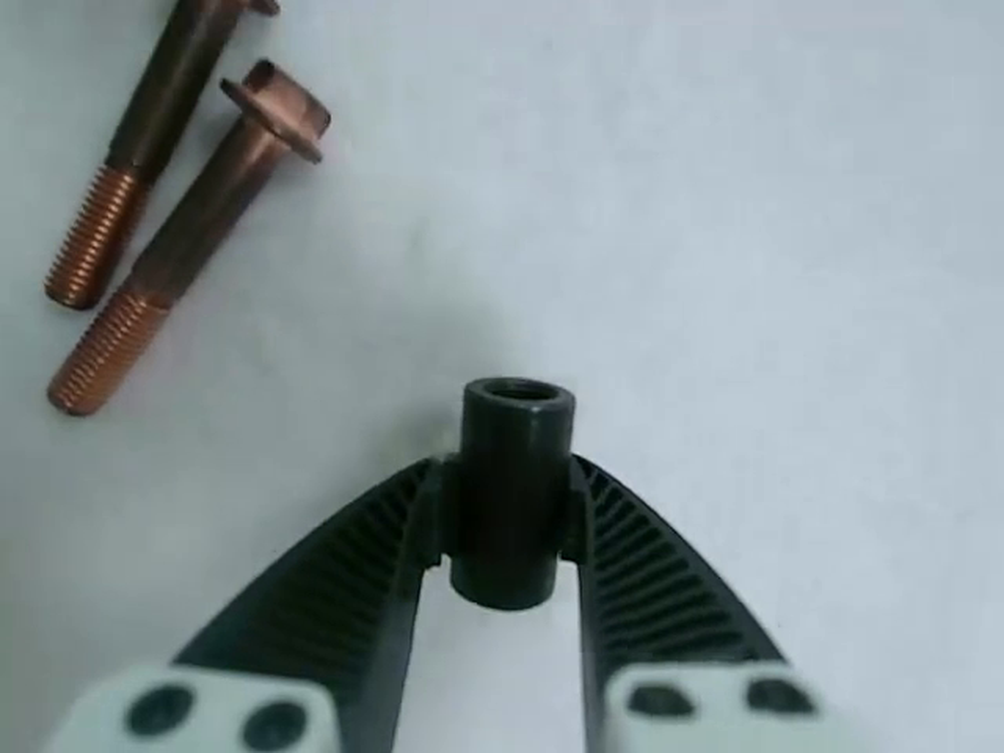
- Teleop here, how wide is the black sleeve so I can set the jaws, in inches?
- approximately 0.8 inches
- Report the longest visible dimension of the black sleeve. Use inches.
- approximately 1.6 inches
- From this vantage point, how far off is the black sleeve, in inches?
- approximately 4.6 inches
